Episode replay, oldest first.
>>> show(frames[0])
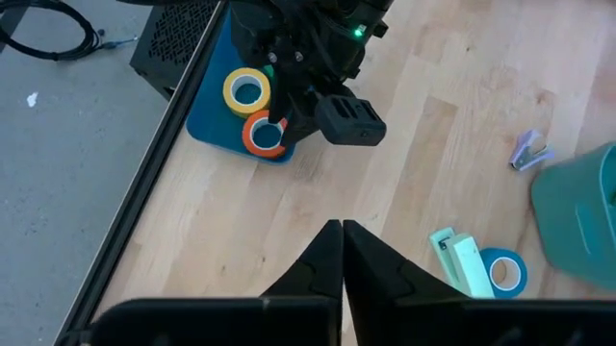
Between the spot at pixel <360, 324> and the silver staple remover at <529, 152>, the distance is 471 mm.
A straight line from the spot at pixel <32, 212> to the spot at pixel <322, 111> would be 1427 mm long.
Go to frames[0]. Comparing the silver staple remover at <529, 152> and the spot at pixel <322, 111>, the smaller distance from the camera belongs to the spot at pixel <322, 111>.
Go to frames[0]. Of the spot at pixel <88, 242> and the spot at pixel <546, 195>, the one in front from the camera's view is the spot at pixel <546, 195>.
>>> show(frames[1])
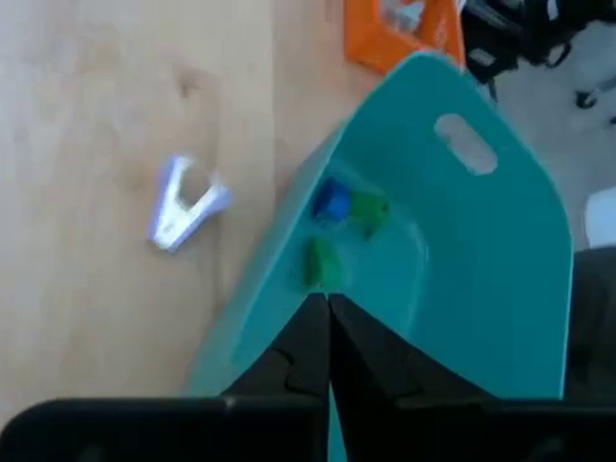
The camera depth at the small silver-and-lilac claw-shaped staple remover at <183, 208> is 253 mm.
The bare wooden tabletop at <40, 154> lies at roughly 225 mm from the camera.
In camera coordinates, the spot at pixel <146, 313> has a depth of 238 mm.
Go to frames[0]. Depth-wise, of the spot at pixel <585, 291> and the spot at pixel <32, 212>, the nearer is the spot at pixel <585, 291>.
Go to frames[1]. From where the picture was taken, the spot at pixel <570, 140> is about 2755 mm away.
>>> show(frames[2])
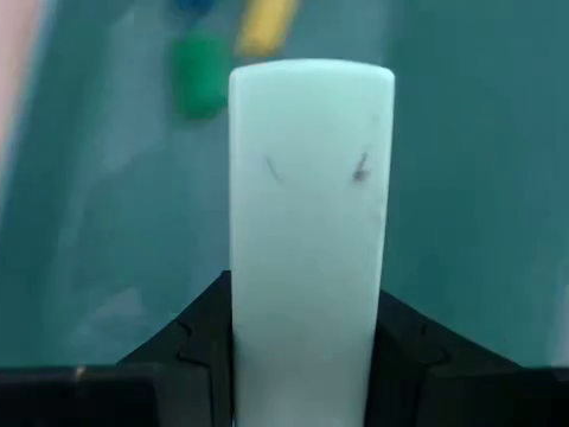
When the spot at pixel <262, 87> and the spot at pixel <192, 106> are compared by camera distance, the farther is the spot at pixel <192, 106>.
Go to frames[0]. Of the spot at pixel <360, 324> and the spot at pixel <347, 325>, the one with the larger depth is the spot at pixel <347, 325>.
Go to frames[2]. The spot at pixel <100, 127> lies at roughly 179 mm from the camera.
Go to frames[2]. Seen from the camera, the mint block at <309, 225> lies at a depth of 74 mm.
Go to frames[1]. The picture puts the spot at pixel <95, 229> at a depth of 233 mm.
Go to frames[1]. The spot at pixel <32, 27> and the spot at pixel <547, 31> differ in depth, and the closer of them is the spot at pixel <32, 27>.
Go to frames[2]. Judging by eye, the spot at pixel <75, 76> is 163 mm from the camera.
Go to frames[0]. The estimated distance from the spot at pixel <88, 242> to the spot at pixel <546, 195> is 1391 mm.
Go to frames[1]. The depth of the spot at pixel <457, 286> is 353 mm.
